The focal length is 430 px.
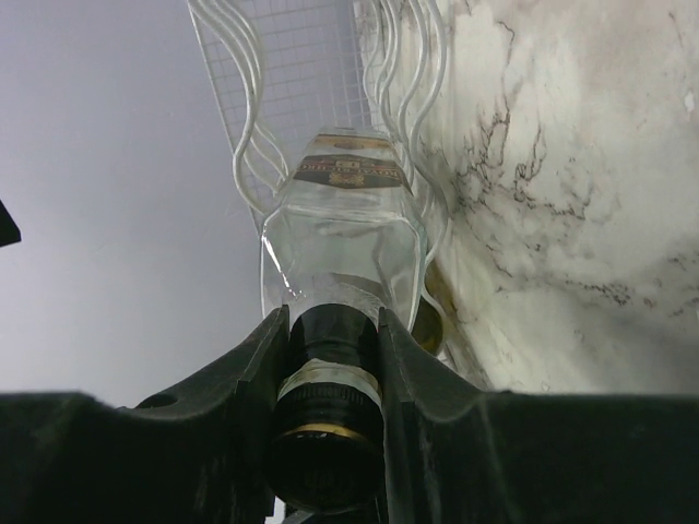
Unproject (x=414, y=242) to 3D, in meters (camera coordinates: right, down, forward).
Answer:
(0.027, -0.010, 0.185)

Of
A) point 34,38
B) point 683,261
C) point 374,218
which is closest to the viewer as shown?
point 683,261

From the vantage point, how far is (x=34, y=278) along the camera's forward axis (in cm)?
59.1

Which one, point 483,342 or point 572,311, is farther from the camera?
point 483,342

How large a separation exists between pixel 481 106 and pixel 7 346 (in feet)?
2.391

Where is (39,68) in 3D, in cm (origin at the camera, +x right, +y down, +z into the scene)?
(-39.4, -24.8, 53.2)

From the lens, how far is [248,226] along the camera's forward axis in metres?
0.598

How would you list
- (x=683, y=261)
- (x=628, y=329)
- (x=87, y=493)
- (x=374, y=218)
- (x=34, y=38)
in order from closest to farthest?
(x=87, y=493)
(x=683, y=261)
(x=628, y=329)
(x=374, y=218)
(x=34, y=38)

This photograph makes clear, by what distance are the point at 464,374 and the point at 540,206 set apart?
189 millimetres

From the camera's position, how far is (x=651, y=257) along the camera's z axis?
0.102 m

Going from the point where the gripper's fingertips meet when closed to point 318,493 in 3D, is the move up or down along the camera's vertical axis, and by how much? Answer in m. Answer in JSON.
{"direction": "down", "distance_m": 0.034}

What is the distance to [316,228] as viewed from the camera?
0.180 metres

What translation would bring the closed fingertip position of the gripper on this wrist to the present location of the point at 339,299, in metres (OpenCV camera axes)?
(0.001, -0.007, 0.004)

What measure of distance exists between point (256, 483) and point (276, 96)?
1.794ft

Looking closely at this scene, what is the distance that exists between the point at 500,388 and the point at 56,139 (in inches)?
24.03

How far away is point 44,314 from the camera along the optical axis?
1.992 ft

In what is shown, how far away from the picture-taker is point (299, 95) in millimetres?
562

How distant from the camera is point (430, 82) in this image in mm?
253

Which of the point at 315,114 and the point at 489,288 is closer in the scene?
the point at 489,288

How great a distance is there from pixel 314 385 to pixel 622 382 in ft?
0.293

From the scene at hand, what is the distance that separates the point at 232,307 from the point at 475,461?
614 mm

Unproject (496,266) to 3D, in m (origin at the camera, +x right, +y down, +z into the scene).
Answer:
(0.069, 0.001, 0.206)

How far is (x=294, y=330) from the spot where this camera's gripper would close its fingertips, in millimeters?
18

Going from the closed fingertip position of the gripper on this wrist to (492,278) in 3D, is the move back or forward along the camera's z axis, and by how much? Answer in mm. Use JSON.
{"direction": "forward", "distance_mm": 65}

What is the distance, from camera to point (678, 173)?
0.089 meters

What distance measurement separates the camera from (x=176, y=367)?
0.645m

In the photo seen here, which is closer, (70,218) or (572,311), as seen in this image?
(572,311)
